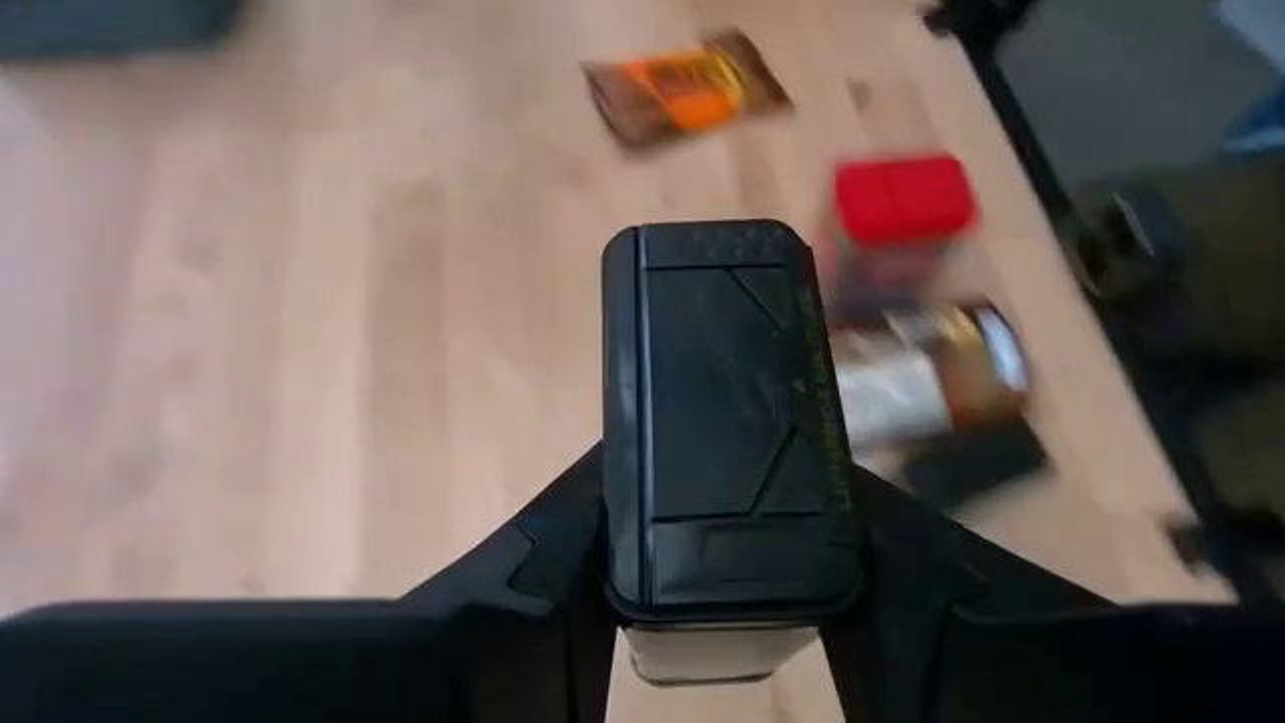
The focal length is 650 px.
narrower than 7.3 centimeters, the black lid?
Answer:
yes
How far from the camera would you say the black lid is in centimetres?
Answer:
around 7.7 centimeters
